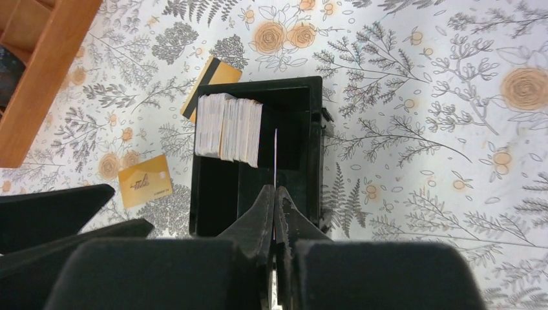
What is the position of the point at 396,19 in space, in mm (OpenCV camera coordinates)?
(124, -145, 288)

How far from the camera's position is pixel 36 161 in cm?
45.2

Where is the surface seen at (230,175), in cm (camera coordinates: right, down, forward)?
(-5.1, 1.9, 30.9)

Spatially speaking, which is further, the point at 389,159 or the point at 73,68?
the point at 73,68

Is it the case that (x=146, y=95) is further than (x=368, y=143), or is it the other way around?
(x=146, y=95)

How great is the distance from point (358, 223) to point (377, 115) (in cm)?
11.2

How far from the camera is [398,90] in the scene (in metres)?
0.283

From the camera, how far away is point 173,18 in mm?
382

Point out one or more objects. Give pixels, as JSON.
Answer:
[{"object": "held credit card", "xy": [275, 156]}]

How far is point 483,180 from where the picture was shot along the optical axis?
0.253 metres

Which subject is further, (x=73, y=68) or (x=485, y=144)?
(x=73, y=68)

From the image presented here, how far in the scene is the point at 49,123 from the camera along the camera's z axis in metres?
0.449

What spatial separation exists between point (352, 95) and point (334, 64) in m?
0.042

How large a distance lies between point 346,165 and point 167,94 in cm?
25.2

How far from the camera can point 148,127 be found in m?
0.382

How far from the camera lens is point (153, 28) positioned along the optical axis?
0.392 m

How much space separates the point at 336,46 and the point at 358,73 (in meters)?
0.040

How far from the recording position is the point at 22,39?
0.423 meters
